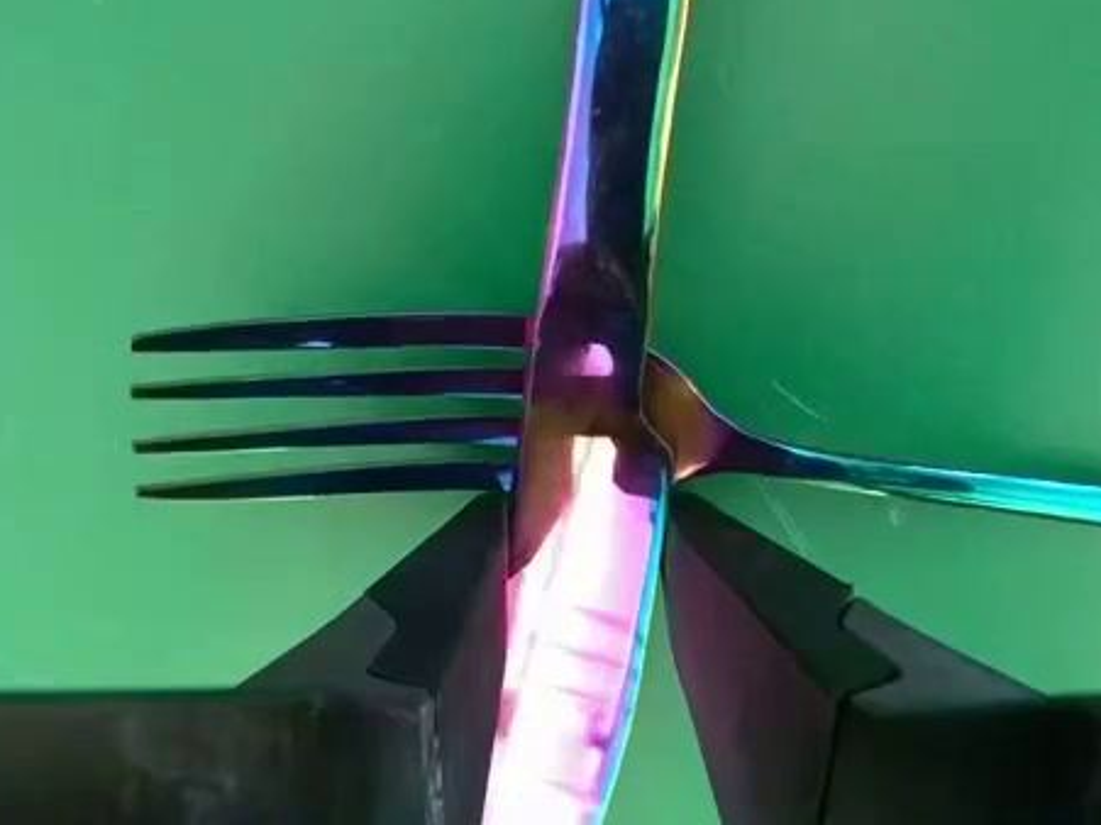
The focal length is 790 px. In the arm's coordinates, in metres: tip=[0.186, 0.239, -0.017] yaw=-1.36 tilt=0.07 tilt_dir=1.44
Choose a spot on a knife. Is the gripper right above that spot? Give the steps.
Knife: pixel (584, 567)
Going straight down, the gripper lands at: (602, 531)
Offset right in the picture ≈ -0.002 m
Offset up in the picture ≈ -0.001 m
Picture right, in the arm's axes = (cos(yaw), sin(yaw)) = (cos(-1.36), sin(-1.36)) = (0.209, -0.978)
Picture up, in the arm's axes = (-sin(yaw), cos(yaw)) = (0.978, 0.209)
Move = offset right × picture right + offset up × picture up = -0.002 × (0.209, -0.978) + (-0.001) × (0.978, 0.209) = (-0.001, 0.002) m
Goal = tip + move = (0.186, 0.239) + (-0.001, 0.002) = (0.185, 0.241) m
Distance to move = √((-0.001)² + 0.002²) = 0.002 m
Lined up (within 0.02 m)? 0.002 < 0.02, so yes
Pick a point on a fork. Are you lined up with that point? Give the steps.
Fork: pixel (347, 386)
Going straight down, the gripper lands at: (602, 531)
Offset right in the picture ≈ -0.032 m
Offset up in the picture ≈ 0.021 m
Picture right, in the arm's axes = (cos(yaw), sin(yaw)) = (cos(-1.36), sin(-1.36)) = (0.209, -0.978)
Picture up, in the arm's axes = (-sin(yaw), cos(yaw)) = (0.978, 0.209)
Move = offset right × picture right + offset up × picture up = -0.032 × (0.209, -0.978) + 0.021 × (0.978, 0.209) = (0.014, 0.036) m
Goal = tip + move = (0.186, 0.239) + (0.014, 0.036) = (0.200, 0.275) m
Distance to move = √(0.014² + 0.036²) = 0.039 m
Lined up (within 0.02 m)? 0.039 ≥ 0.02, so no
